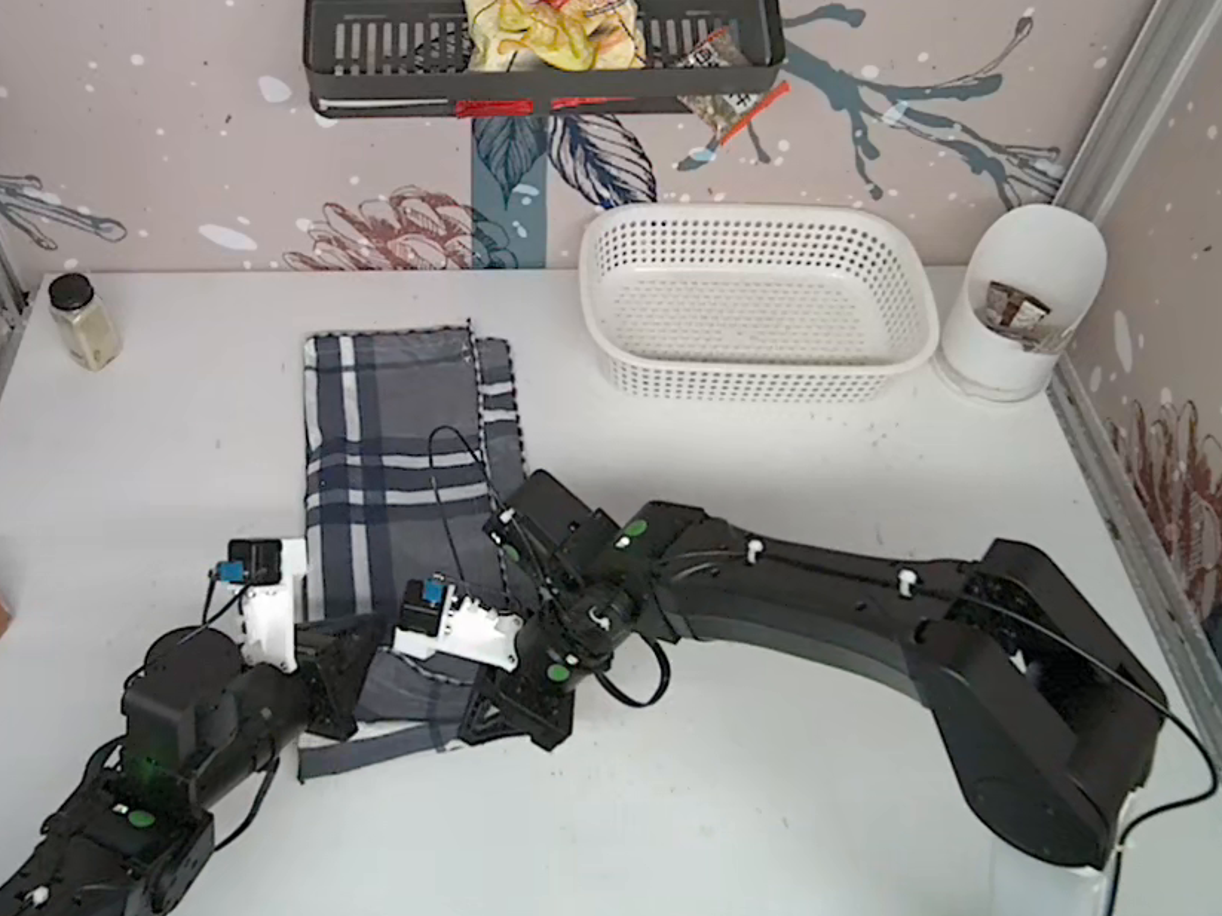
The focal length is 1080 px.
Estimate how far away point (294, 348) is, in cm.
117.8
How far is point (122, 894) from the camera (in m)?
0.59
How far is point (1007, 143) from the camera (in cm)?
117.9
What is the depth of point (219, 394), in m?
1.13
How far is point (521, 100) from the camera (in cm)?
92.1
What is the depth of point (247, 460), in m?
1.08
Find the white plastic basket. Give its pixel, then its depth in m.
(677, 303), 1.210 m
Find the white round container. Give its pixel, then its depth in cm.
(1028, 279), 106.8 cm
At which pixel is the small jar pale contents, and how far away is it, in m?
(89, 337), 1.130 m
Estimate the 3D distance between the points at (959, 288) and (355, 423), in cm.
62.2
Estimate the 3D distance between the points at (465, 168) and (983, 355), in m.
0.56
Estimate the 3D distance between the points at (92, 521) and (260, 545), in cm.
37.3
